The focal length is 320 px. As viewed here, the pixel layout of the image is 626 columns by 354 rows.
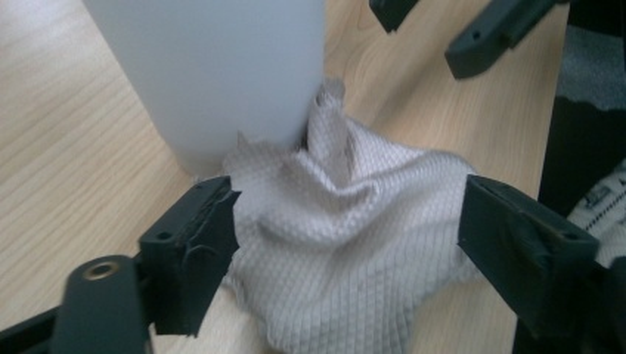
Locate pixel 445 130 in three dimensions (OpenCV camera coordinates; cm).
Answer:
(7.7, -2.6, 18.3)

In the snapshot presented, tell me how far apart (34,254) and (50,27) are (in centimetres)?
18.2

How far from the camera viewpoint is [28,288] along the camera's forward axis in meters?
0.13

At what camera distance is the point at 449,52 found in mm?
119

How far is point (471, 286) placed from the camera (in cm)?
13.4

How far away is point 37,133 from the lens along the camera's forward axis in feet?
0.58

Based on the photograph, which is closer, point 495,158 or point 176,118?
point 176,118

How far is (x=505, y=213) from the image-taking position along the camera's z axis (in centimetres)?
7.3

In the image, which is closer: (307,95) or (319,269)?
(319,269)

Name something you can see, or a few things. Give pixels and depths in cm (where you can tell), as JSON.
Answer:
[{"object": "container", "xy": [222, 73], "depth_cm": 10.2}, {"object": "cloth", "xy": [347, 236]}]

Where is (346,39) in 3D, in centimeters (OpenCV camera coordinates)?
(2.5, -9.9, 22.9)

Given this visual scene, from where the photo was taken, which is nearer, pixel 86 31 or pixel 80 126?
pixel 80 126

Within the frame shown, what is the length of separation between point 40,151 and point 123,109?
0.152 feet

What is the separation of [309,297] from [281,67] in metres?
0.08

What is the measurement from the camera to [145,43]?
0.302 ft

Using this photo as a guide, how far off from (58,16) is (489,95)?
312 mm

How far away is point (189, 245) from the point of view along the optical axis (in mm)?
66

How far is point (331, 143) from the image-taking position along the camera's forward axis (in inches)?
5.57
